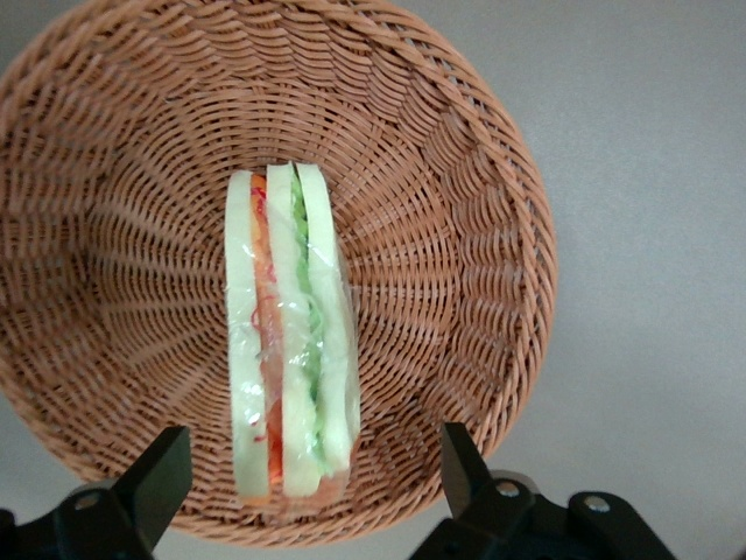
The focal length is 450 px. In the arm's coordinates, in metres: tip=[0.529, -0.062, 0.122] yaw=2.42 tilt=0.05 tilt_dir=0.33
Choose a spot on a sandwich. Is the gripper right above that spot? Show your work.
Sandwich: pixel (289, 351)
Where the gripper would land: (344, 420)
Offset right in the image ≈ -0.020 m
Offset up in the image ≈ 0.025 m
Image right, in the arm's axes = (cos(yaw), sin(yaw)) = (cos(2.42), sin(2.42)) = (-0.751, 0.661)
Image up, in the arm's axes = (-sin(yaw), cos(yaw)) = (-0.661, -0.751)
Move = offset right · image right + offset up · image up = -0.020 · (-0.751, 0.661) + 0.025 · (-0.661, -0.751) = (-0.002, -0.032) m
Goal = tip + move = (0.529, -0.062) + (-0.002, -0.032) = (0.527, -0.094) m
Distance to move = √((-0.002)² + (-0.032)²) = 0.032 m
Lined up (within 0.02 m)? 0.032 ≥ 0.02, so no
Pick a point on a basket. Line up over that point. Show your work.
Basket: pixel (466, 233)
Where the gripper would land: (344, 420)
Offset right in the image ≈ 0.060 m
Offset up in the image ≈ 0.061 m
Image right, in the arm's axes = (cos(yaw), sin(yaw)) = (cos(2.42), sin(2.42)) = (-0.751, 0.661)
Image up, in the arm's axes = (-sin(yaw), cos(yaw)) = (-0.661, -0.751)
Move = offset right · image right + offset up · image up = 0.060 · (-0.751, 0.661) + 0.061 · (-0.661, -0.751) = (-0.085, -0.006) m
Goal = tip + move = (0.529, -0.062) + (-0.085, -0.006) = (0.444, -0.068) m
Distance to move = √((-0.085)² + (-0.006)²) = 0.085 m
Lined up before moving (within 0.02 m)? 0.085 ≥ 0.02, so no
